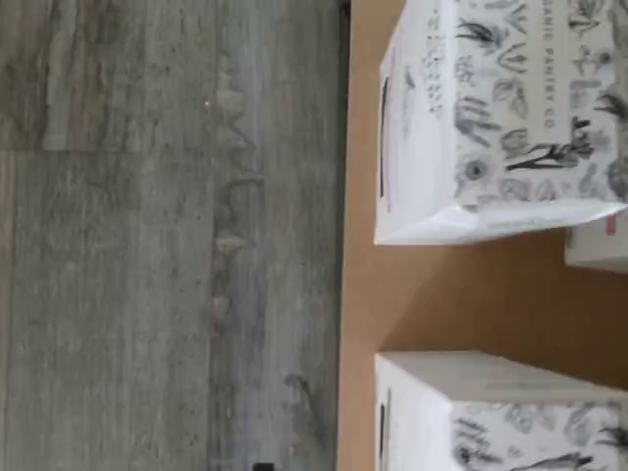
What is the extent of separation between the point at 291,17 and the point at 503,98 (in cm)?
30.1

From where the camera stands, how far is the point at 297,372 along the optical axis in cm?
44.6

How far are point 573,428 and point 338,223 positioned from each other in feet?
0.925

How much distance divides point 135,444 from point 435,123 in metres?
0.331

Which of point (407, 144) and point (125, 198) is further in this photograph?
point (125, 198)

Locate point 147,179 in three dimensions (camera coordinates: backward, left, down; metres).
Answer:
(-0.446, 0.131, -0.051)

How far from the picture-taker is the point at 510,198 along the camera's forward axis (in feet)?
0.662

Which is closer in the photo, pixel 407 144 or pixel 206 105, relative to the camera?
pixel 407 144

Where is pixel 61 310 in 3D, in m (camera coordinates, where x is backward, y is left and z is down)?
(-0.434, 0.191, 0.047)

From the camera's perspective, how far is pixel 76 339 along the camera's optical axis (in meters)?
0.434

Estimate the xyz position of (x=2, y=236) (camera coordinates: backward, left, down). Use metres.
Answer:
(-0.435, 0.234, -0.007)

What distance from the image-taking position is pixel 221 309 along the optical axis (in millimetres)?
444

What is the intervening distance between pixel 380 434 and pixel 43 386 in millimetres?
250

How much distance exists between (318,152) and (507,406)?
0.980 ft

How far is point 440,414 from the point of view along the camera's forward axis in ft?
0.686

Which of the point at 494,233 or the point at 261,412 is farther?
the point at 261,412

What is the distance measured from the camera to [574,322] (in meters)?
0.389

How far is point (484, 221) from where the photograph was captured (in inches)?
8.72

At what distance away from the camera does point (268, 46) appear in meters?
0.461

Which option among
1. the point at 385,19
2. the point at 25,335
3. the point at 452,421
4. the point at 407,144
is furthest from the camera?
the point at 25,335

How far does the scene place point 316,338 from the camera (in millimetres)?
449

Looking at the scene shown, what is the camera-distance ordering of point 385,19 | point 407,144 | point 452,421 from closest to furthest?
point 452,421, point 407,144, point 385,19

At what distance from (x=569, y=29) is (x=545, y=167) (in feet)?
0.163
